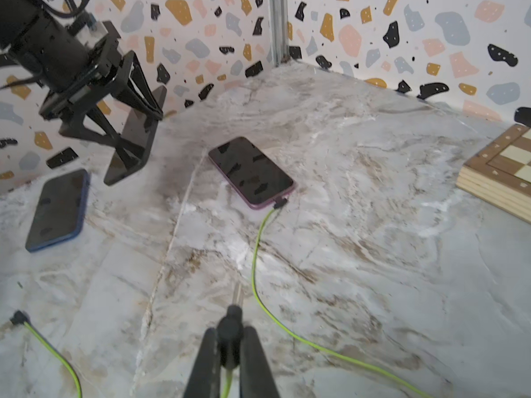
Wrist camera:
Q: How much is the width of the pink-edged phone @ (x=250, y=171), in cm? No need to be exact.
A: 7 centimetres
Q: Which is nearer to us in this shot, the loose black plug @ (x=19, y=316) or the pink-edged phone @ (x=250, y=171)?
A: the loose black plug
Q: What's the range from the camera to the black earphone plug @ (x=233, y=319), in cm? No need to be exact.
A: 10 centimetres
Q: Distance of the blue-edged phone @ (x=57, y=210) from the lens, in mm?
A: 442 millimetres
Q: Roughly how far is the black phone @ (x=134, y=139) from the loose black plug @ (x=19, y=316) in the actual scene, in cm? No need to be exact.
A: 22 centimetres
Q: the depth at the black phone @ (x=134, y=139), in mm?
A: 388 millimetres
